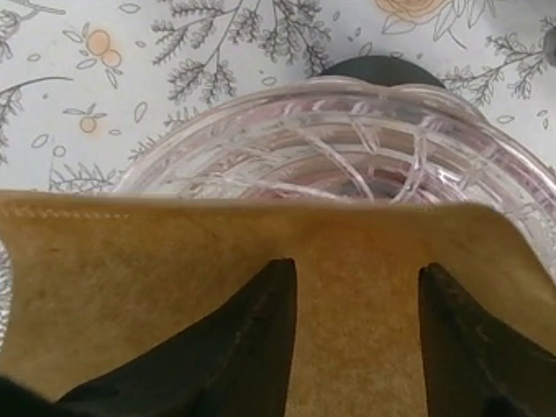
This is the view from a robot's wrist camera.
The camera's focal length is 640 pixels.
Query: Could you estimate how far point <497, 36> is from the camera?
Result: 29.0 cm
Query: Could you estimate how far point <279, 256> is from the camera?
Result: 13.8 cm
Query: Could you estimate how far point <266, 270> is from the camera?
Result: 13.5 cm
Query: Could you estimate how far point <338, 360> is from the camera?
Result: 14.5 cm
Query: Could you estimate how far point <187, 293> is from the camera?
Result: 13.5 cm
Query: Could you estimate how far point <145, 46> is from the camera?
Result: 32.6 cm
